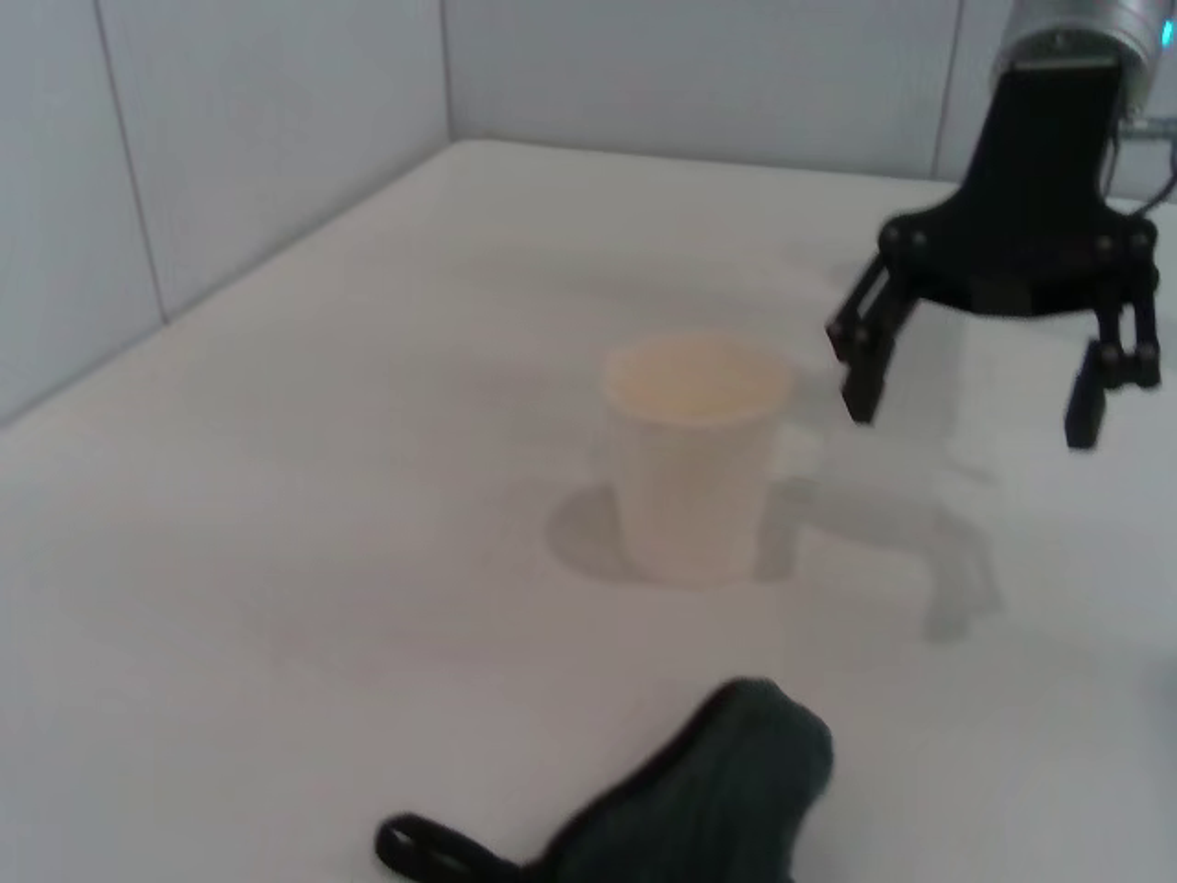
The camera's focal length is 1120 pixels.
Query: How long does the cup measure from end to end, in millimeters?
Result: 98 millimetres
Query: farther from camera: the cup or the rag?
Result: the cup
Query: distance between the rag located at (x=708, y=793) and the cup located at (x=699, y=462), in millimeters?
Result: 120 millimetres
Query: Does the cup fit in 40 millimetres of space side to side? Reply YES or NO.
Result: NO
